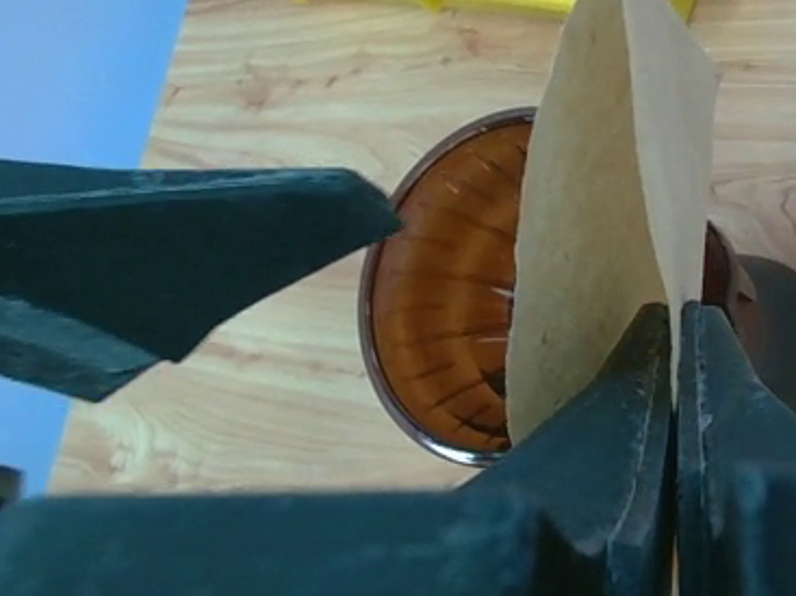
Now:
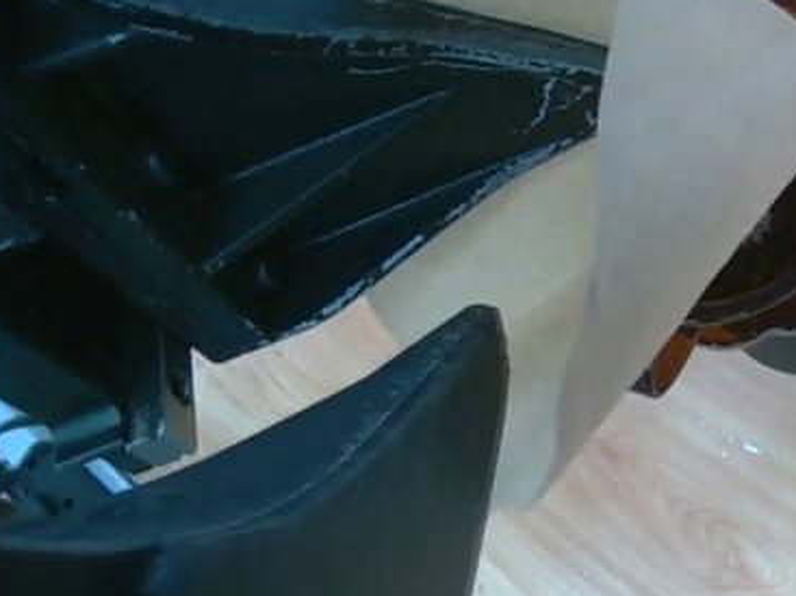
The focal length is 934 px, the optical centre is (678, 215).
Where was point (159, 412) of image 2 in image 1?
moved
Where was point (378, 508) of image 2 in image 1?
on the gripper
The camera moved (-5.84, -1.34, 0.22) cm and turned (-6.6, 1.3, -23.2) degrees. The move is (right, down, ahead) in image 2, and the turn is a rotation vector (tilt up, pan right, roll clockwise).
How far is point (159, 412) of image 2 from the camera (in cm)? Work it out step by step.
Same point in image 1: it moved, so can't triangulate
Estimated depth ≈ 13.8 cm
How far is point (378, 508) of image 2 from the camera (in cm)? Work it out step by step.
Same point in image 1: it moves with the camera, so can't triangulate
Estimated depth ≈ 8.8 cm
